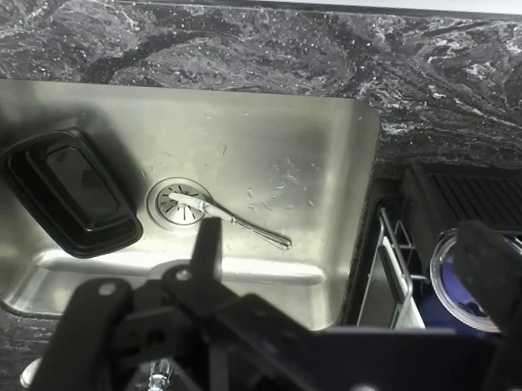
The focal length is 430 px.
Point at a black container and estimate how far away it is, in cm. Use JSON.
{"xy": [67, 189], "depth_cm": 70.6}
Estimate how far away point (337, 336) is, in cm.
8.7
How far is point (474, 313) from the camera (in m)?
0.362
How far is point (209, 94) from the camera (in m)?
0.610
